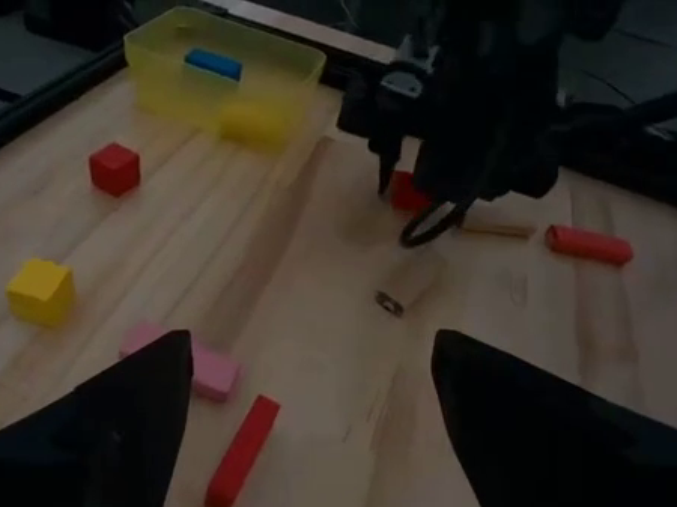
In this photo, of the yellow bin and the red bar near (236, 462), the one closer to the camera is the red bar.
To fit around the small yellow cube near (39, 291), the fingers should spread 0.041 m.
The actual distance between the small yellow cube near (39, 291) and the yellow bin near (250, 110) is close to 0.271 m.
